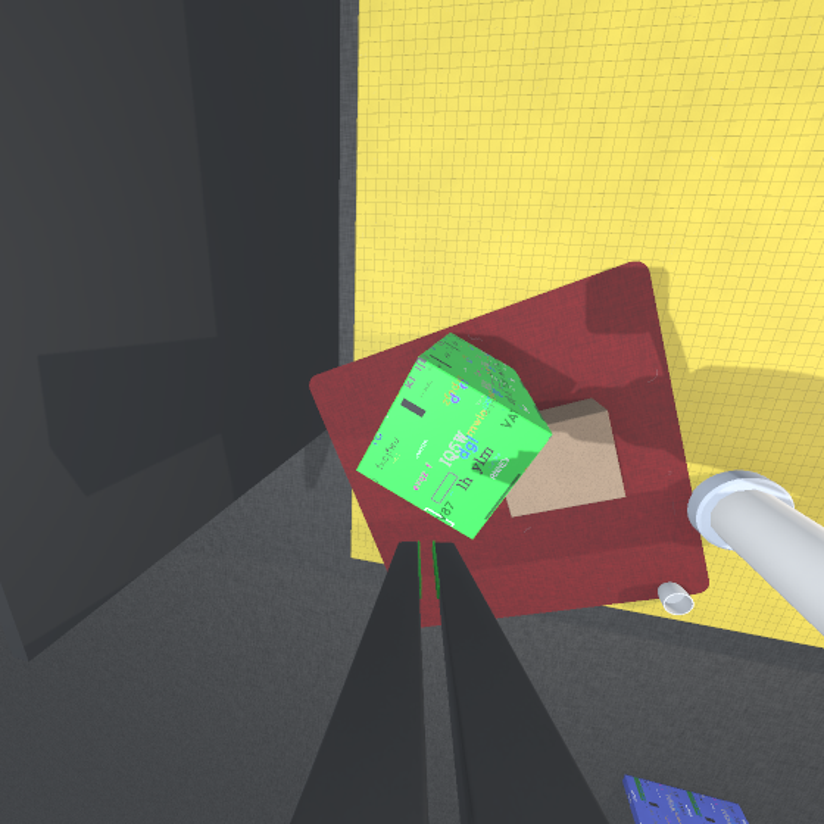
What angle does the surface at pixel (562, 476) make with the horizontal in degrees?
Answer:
~0 deg.
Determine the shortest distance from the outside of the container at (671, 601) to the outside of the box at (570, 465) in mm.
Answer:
~162 millimeters.
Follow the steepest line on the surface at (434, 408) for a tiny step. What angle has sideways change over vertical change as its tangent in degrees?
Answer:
~90 deg.
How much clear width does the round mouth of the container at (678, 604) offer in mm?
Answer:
~30 millimeters.
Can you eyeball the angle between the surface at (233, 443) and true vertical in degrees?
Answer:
~0 deg.
